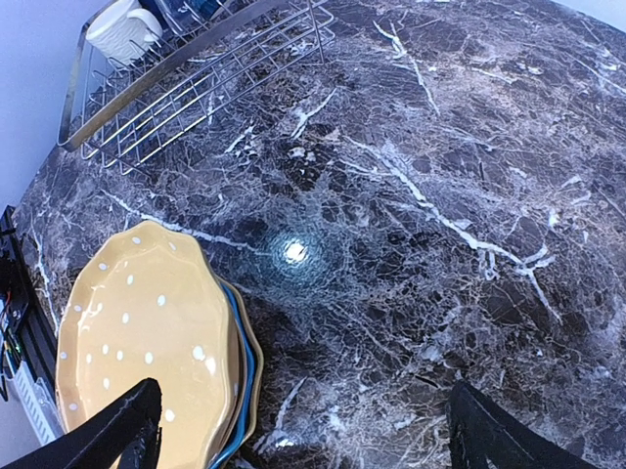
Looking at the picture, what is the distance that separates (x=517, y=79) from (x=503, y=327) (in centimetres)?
23.3

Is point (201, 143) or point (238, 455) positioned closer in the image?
point (238, 455)

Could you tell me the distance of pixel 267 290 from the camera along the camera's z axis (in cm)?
25.7

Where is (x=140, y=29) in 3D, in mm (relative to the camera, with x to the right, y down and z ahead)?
(-250, -314, 403)

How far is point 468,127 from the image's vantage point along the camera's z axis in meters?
0.254

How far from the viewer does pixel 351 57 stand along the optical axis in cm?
32.5

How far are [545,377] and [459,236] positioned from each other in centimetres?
12.0

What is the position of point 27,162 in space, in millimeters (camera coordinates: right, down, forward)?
(-546, -144, 496)

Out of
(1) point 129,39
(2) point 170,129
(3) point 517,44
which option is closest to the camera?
(3) point 517,44

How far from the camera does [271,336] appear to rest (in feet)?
0.796

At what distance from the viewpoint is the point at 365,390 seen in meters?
0.208

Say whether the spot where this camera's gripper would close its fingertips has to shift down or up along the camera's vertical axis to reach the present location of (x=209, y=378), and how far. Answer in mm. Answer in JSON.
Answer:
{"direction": "down", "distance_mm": 29}

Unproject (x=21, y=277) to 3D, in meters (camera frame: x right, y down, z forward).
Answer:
(-0.424, 0.064, 0.375)

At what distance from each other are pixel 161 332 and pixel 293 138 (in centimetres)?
20.5

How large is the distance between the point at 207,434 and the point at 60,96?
2.180 ft

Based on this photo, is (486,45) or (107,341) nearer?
(107,341)

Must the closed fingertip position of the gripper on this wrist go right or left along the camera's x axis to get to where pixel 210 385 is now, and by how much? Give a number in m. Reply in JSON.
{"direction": "left", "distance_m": 0.053}

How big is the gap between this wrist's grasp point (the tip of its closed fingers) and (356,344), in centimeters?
13.5

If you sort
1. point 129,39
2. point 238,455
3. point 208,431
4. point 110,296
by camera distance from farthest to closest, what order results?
point 129,39 > point 110,296 > point 238,455 > point 208,431

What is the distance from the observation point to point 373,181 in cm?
26.3

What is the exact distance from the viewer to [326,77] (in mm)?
324

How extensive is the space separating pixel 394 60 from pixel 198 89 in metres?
0.243

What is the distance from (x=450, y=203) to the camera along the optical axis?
0.236 meters

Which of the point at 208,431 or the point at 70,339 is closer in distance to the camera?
the point at 208,431

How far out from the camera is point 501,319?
19.5 cm

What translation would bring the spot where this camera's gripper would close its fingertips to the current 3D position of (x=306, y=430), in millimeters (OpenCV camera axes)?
(1, 85, 115)

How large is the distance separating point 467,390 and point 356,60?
1.092 ft
